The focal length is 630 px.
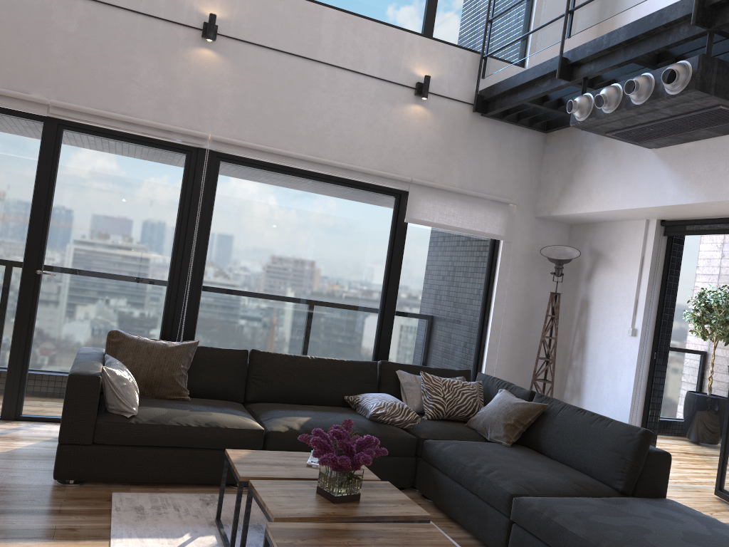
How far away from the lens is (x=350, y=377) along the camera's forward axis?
14.7 feet

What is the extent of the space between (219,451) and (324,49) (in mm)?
3081

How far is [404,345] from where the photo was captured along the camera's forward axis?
529cm

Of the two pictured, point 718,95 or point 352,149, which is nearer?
point 718,95

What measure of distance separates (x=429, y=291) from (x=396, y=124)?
1.41 m

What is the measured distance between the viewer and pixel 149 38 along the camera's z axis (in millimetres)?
4385

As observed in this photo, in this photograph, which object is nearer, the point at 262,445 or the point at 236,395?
the point at 262,445

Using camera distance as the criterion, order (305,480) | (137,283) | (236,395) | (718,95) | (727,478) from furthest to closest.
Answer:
(727,478) → (137,283) → (236,395) → (718,95) → (305,480)

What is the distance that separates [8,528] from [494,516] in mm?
2188

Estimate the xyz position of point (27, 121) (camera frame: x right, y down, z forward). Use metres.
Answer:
(-2.24, -1.08, 4.20)

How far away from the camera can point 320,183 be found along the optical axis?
16.3 feet

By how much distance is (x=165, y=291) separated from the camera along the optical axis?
458cm

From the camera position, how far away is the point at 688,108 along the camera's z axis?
3.54 metres

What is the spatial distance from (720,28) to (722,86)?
0.29 meters

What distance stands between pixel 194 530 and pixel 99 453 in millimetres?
732

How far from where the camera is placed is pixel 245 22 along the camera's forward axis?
461 centimetres

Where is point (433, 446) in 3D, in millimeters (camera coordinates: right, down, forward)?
(416, 981, 3785)

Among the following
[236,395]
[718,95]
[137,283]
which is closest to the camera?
[718,95]

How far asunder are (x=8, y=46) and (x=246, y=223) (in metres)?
1.90

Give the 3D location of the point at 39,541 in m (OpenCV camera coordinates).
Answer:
(-1.33, 1.06, 2.58)

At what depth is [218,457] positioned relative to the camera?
137 inches

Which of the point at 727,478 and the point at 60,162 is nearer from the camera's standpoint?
the point at 60,162

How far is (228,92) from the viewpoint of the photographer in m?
4.59
